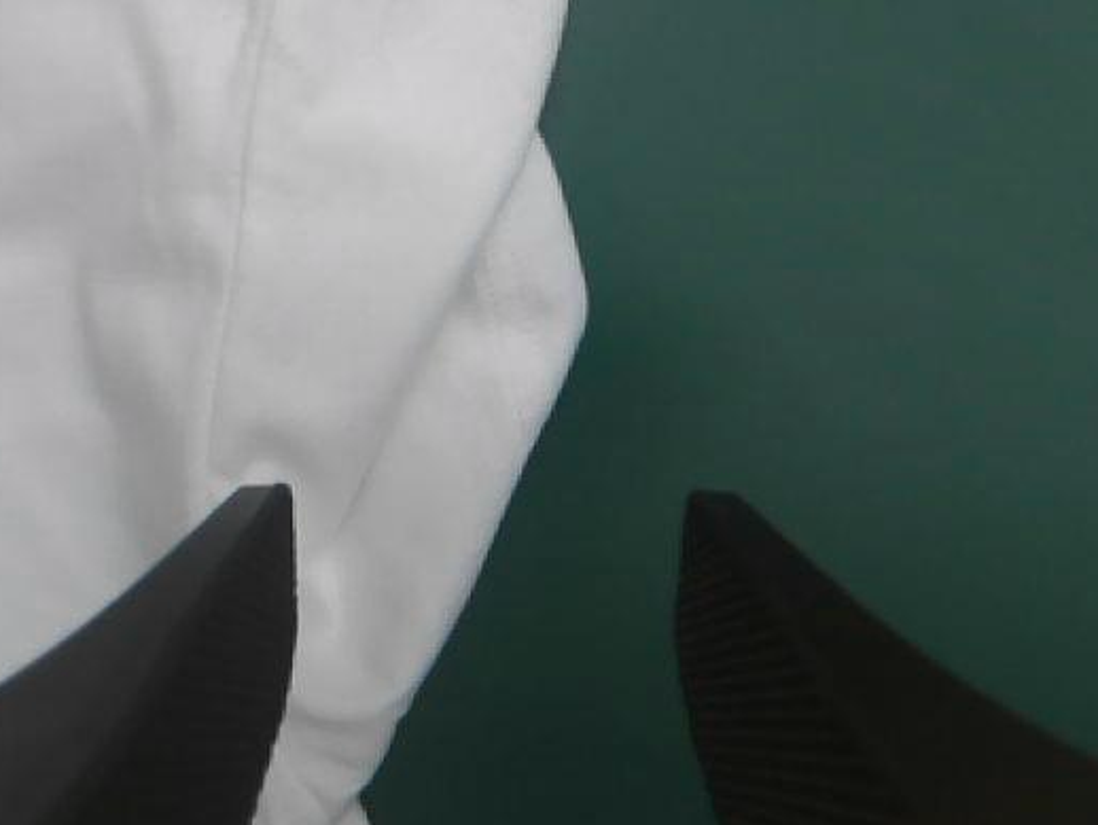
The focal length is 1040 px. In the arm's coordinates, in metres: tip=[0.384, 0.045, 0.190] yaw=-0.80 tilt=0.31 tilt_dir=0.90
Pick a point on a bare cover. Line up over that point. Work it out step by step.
Bare cover: pixel (382, 147)
Going straight down, the gripper lands at: (498, 424)
Offset right in the image ≈ -0.023 m
Offset up in the image ≈ 0.055 m
Image right, in the arm's axes = (cos(yaw), sin(yaw)) = (cos(-0.80), sin(-0.80)) = (0.697, -0.717)
Image up, in the arm's axes = (-sin(yaw), cos(yaw)) = (0.717, 0.697)
Move = offset right × image right + offset up × image up = -0.023 × (0.697, -0.717) + 0.055 × (0.717, 0.697) = (0.023, 0.055) m
Target = tip + move = (0.384, 0.045) + (0.023, 0.055) = (0.407, 0.100) m
Length of the move = √(0.023² + 0.055²) = 0.060 m
Lined up already (within 0.02 m)? 0.060 ≥ 0.02, so no
